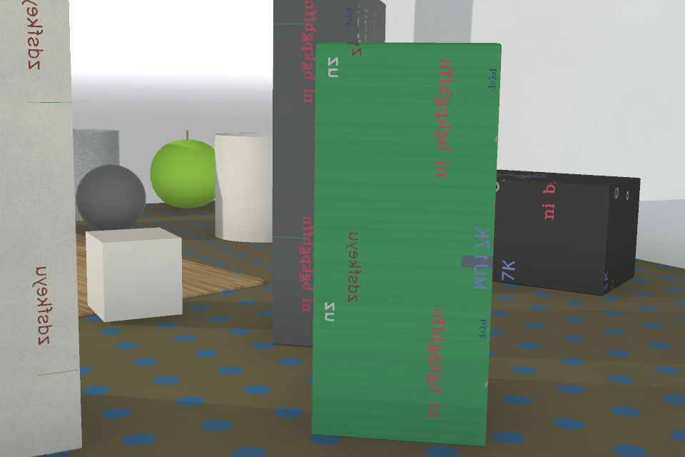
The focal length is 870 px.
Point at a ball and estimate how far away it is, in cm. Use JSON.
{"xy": [110, 198], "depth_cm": 74.7}
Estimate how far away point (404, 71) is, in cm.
29.6
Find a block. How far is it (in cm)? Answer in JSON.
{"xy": [134, 273], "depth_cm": 47.4}
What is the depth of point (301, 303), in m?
0.430
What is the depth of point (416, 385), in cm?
31.1
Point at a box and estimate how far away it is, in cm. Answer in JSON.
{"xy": [404, 239], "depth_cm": 30.4}
